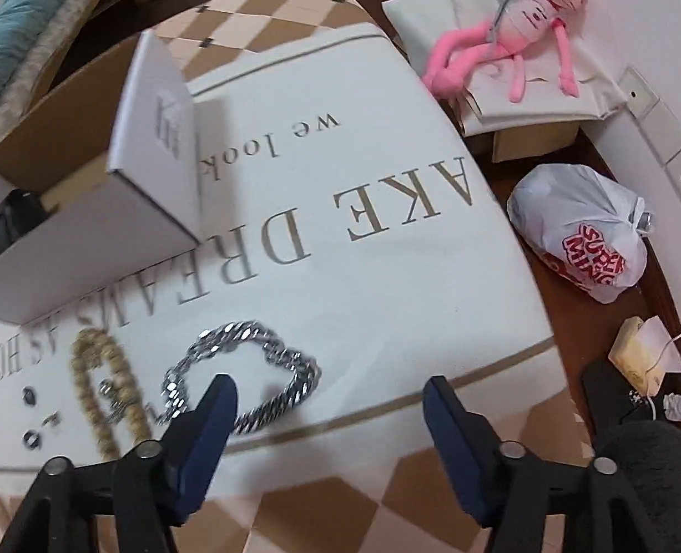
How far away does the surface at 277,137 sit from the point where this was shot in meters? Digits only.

0.182

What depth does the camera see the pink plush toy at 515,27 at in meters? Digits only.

0.457

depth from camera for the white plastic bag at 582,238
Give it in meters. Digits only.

0.435

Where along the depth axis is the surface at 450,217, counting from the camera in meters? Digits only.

0.155

